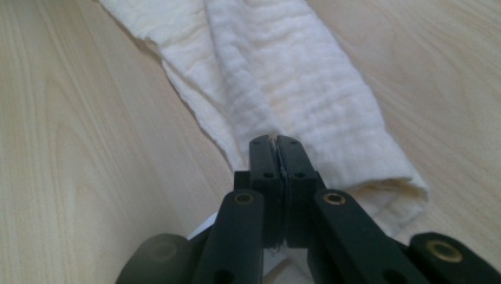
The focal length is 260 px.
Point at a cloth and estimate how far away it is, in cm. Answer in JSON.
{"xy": [284, 71], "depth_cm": 12.8}
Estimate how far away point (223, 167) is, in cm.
12.0
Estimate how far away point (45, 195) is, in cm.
13.1
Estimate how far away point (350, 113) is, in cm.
10.1
